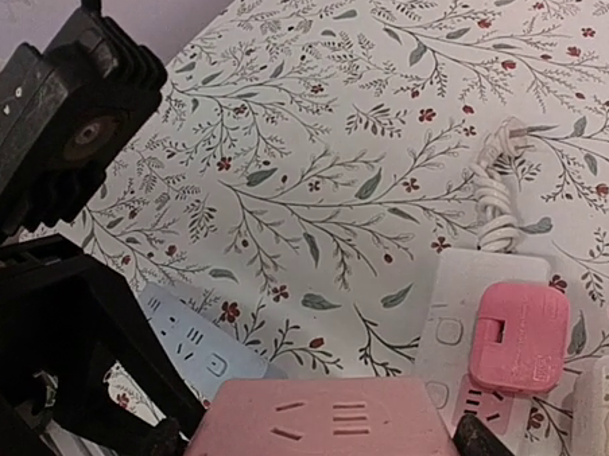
How much more depth does the spot at pixel [441, 110] have than the spot at pixel [14, 74]?
1. 68.8 cm
2. 32.5 cm
-> 2
Which one is closer to the lens, the spot at pixel [363, 109] or the spot at pixel [3, 209], in this image?
1. the spot at pixel [363, 109]
2. the spot at pixel [3, 209]
-> 2
What's nearer the camera in this picture, the spot at pixel [144, 429] or the spot at pixel [143, 267]?
1. the spot at pixel [144, 429]
2. the spot at pixel [143, 267]
-> 1
